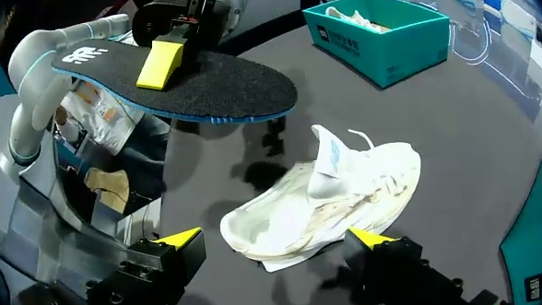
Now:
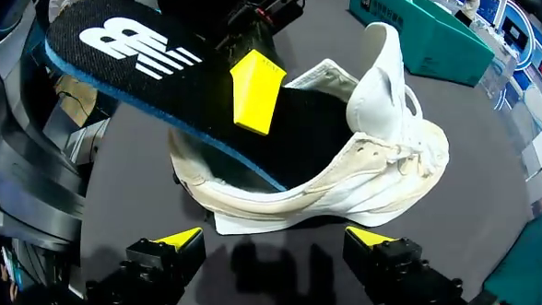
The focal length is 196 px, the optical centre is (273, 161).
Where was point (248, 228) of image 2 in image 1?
[285, 264]
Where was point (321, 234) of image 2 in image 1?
[336, 253]
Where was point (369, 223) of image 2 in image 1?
hidden
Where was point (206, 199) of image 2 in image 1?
[253, 256]
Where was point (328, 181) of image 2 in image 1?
[310, 230]
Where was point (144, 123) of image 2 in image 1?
[192, 211]
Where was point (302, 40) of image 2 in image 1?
hidden
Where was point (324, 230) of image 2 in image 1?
[338, 250]
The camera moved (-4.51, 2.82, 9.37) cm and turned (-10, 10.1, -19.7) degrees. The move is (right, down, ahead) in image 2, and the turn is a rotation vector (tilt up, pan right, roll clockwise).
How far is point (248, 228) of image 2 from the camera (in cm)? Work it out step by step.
In image 1: (285, 264)
Lens distortion: too large to triangulate
Depth by eye ≈ 17.4 cm
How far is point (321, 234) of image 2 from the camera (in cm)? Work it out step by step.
In image 1: (336, 253)
Lens distortion: too large to triangulate
Depth by eye ≈ 18.2 cm
